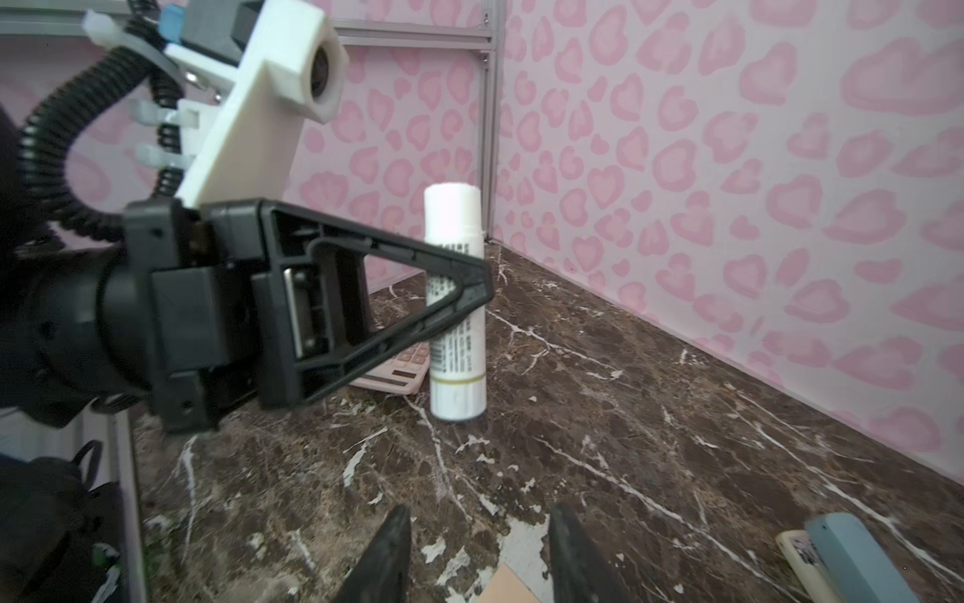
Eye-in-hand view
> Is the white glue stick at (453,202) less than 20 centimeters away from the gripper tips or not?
Yes.
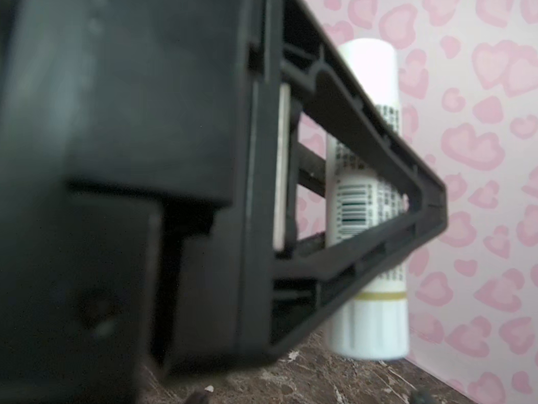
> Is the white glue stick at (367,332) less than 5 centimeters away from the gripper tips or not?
Yes.
